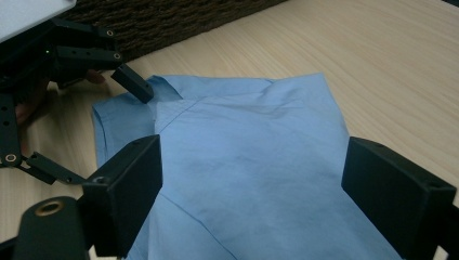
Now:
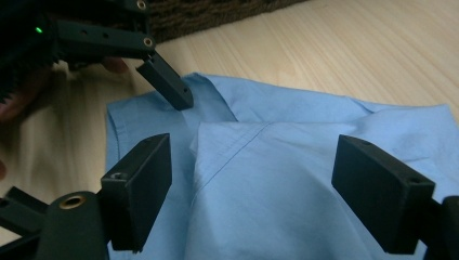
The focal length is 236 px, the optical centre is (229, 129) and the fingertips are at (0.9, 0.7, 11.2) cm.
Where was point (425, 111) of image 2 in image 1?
[306, 76]
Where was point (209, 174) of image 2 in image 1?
[163, 125]
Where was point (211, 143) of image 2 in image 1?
[165, 110]
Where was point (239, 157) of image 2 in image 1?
[182, 114]
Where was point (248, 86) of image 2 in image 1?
[191, 79]
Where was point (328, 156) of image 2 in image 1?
[244, 109]
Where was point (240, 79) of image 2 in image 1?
[186, 75]
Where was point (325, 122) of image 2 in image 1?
[244, 93]
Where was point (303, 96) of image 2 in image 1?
[231, 82]
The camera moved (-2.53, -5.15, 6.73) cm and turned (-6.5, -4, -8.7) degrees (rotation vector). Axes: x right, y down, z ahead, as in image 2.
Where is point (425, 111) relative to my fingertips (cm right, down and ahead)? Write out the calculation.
In image 1: (306, 76)
Lens distortion: small
With the camera's turn undone = (306, 76) rotated by (6.5, 4, 8.7) degrees = (337, 60)
Shift in x = 337 - 425 = -88 px
Pixels from centre = 337 - 229 = 108 px
Depth = (focal length * move right - pixels from centre * move ahead) / shift = (236 * (-2.53) - 108 * 6.73) / (-88) = (-597.08 - 726.84) / (-88) = -1323.92 / (-88) = 15.0 cm
Right of the camera ~ 12.6 cm
Down from the camera ~ -1.2 cm
From the fingertips = (right, down, depth) - fingertips = (12.6, -1.2, 15.0) - (0.9, 0.7, 11.2) = (11.7, -1.9, 3.8) cm
Between the fingers? no
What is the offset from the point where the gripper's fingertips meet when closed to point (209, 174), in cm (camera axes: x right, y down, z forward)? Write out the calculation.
In image 1: (163, 125)
Lens distortion: small
With the camera's turn undone = (163, 125) rotated by (6.5, 4, 8.7) degrees = (183, 90)
Shift in y = 90 - 174 = -84 px
Pixels from centre = 90 - 129 = -39 px
Depth = (focal length * move down - pixels from centre * move ahead) / shift = (236 * (-5.15) - (-39) * 6.73) / (-84) = (-1215.4 - (-262.47)) / (-84) = -952.93 / (-84) = 11.3 cm
Right of the camera = (x - centre x) * depth / focal length = (209 - 229) * 11.3 / 236 = -1.0 cm
Down from the camera = (y - centre y) * depth / focal length = (174 - 129) * 11.3 / 236 = 2.2 cm
From the fingertips = (right, down, depth) - fingertips = (-1.0, 2.2, 11.3) - (0.9, 0.7, 11.2) = (-1.9, 1.5, 0.1) cm
Between the fingers? maybe
